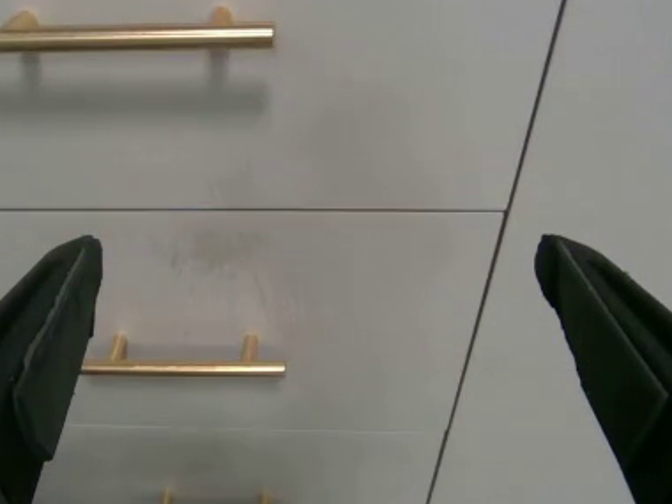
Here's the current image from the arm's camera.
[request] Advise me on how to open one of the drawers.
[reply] Grip the bar of its handle firmly and pull it straight out, slowly and evenly.
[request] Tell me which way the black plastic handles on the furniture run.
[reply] Horizontally, but they're gold-coloured metal, not black plastic.
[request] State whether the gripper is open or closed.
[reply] It is open.
[request] If you measured from the camera, how much farther would the surface at column 271, row 191 be than the surface at column 244, row 30 (mm)? No need to be exact.
[reply] Roughly 95 millimetres
[request] Estimate depth: the surface at column 248, row 29. In mm, please. No need to be exact.
[reply] Roughly 236 millimetres
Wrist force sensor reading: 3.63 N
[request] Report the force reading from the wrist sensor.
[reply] 3.63 N
